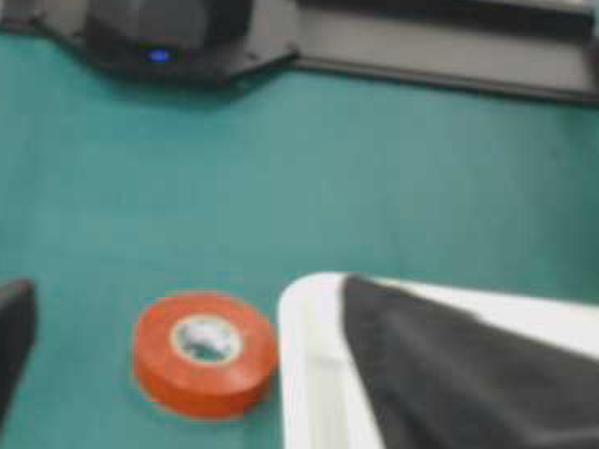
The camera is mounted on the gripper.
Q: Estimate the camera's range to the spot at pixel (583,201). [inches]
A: About 28.7 inches.
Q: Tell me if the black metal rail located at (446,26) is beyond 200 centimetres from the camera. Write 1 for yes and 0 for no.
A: 0
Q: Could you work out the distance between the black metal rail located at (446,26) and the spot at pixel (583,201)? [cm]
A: About 23.8 centimetres.
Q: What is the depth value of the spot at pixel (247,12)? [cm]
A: About 77.9 centimetres.
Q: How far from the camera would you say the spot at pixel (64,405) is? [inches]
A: About 19.3 inches.
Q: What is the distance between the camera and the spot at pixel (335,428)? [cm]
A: About 51.2 centimetres.
